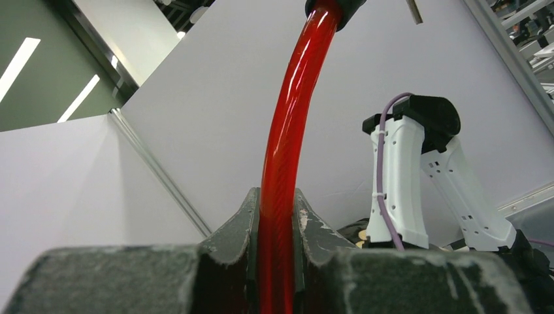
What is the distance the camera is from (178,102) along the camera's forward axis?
94.0 centimetres

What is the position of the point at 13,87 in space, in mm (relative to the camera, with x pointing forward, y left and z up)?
(991, 948, 248)

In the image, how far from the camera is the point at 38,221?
2.169ft

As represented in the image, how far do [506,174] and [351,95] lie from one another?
45.4 cm

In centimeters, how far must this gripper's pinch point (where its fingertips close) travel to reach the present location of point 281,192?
4.4

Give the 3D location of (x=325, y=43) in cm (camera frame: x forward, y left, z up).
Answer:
(11.7, -1.8, 4.7)

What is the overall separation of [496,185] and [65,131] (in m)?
1.239

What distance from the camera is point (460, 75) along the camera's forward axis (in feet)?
2.310

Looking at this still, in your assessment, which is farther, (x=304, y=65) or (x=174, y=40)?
(x=174, y=40)

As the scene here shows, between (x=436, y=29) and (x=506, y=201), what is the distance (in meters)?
0.491

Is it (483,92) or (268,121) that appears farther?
(268,121)

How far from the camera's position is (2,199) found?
633 millimetres

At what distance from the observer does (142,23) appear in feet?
5.905

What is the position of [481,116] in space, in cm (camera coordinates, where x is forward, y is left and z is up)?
(71.5, -51.1, 10.7)

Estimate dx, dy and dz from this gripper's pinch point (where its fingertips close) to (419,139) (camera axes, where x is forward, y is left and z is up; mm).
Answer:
(256, -201, 45)

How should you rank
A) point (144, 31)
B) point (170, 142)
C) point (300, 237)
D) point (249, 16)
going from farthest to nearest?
point (144, 31), point (170, 142), point (249, 16), point (300, 237)

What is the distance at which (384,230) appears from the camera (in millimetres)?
350

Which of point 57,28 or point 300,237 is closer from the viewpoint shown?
point 300,237

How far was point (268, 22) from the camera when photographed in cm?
79.9

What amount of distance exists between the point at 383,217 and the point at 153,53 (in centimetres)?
177.3

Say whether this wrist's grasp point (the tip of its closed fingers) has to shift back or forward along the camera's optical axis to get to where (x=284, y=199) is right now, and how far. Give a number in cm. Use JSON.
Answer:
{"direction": "back", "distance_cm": 4.3}

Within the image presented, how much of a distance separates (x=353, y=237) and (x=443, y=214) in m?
0.310

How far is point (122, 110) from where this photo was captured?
101.2 cm

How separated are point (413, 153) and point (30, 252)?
31.56 inches

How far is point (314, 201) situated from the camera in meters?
0.902

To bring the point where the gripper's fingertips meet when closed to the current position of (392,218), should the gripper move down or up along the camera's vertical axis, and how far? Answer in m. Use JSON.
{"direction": "down", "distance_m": 0.057}

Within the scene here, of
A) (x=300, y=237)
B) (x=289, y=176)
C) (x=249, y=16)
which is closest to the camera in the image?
(x=300, y=237)
